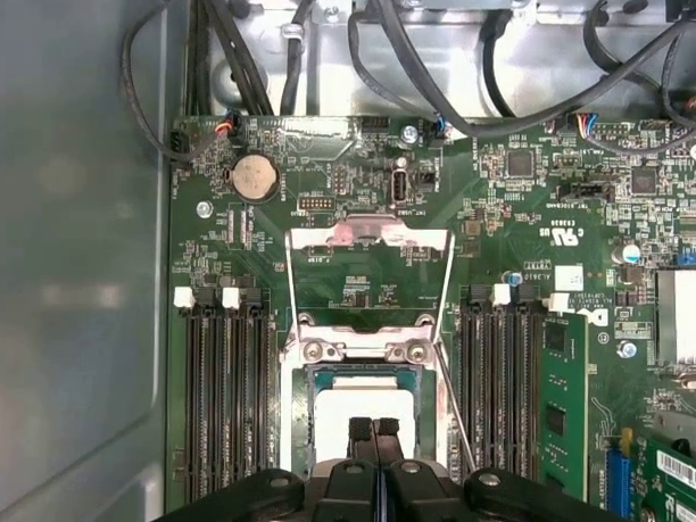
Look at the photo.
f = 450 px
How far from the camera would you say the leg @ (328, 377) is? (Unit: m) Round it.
leg not found
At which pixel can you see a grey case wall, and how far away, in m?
(80, 246), 0.14 m
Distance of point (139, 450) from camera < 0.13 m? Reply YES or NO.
NO
